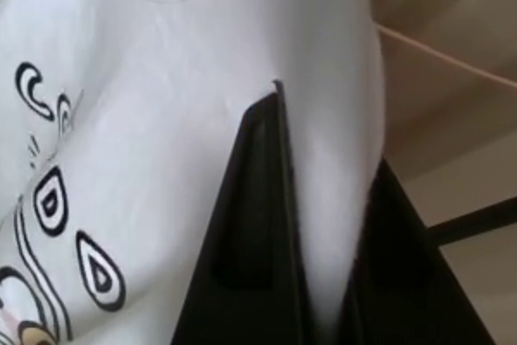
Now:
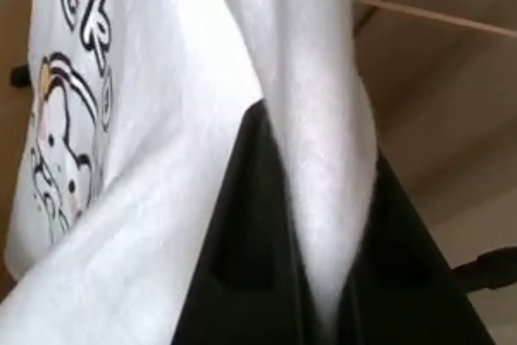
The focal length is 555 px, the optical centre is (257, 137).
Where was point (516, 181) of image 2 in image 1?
[404, 178]
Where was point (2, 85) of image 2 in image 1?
out of view
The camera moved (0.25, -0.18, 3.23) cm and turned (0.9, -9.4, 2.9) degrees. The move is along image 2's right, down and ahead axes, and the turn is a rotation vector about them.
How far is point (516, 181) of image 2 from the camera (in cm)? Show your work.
In image 1: (404, 178)
Lens distortion: small
With the camera's turn undone = (404, 178) rotated by (-0.9, 9.4, -2.9) degrees = (509, 179)
Shift in x = 509 - 516 = -7 px, too small to triangulate
Estimated depth: about 94.0 cm
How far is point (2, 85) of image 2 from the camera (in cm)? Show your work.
In image 1: out of view, so can't triangulate
Estimated depth: about 119.2 cm
